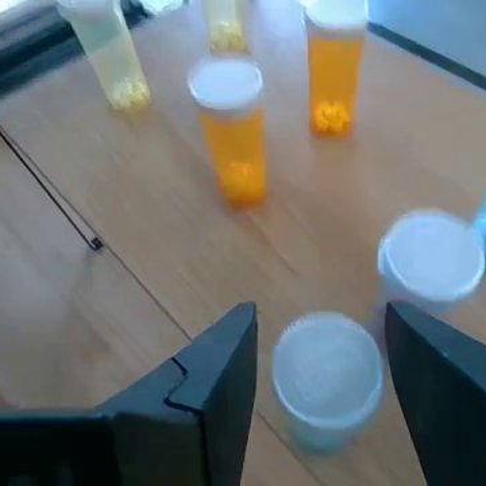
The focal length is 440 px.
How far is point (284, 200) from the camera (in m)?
0.202
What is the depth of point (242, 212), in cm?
19.9
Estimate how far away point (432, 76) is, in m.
0.243
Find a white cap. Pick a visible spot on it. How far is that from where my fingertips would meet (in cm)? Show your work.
Where the fingertips would meet: at (328, 317), depth ≈ 10.9 cm
White cap: at (226, 80), depth ≈ 15.4 cm
Ahead = object depth − fingertip depth = 15.4 − 10.9 = 4.5 cm
Right of the fingertips ≈ -3.2 cm
Down from the fingertips ≈ -7.6 cm
Distance = √(ahead² + right² + down²) = √(4.5² + (-3.2)² + (-7.6)²) = 9.4 cm
